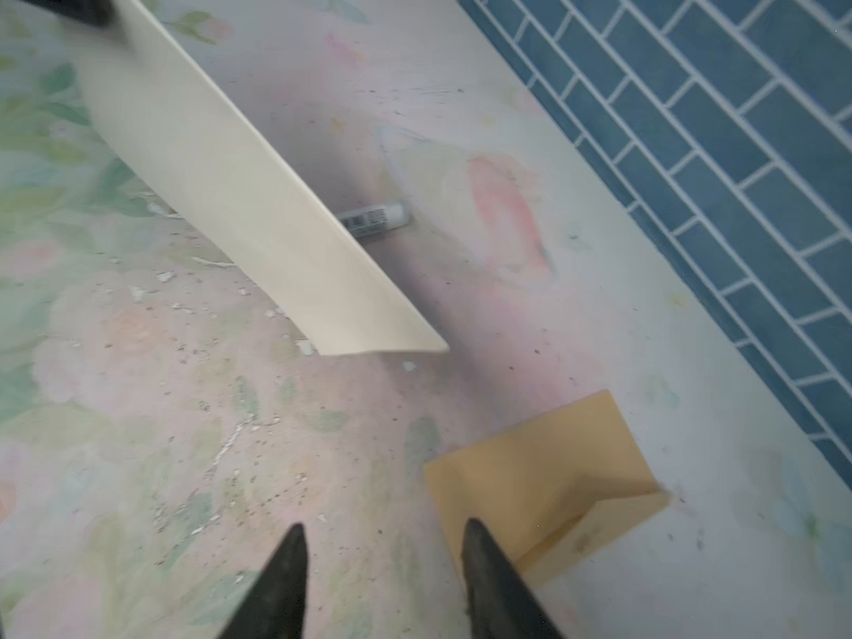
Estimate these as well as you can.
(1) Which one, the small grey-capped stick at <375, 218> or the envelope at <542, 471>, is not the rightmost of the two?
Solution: The small grey-capped stick.
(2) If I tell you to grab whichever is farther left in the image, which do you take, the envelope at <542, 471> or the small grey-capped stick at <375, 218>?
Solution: The small grey-capped stick.
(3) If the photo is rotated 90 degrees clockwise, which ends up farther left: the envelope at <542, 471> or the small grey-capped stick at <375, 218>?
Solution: The envelope.
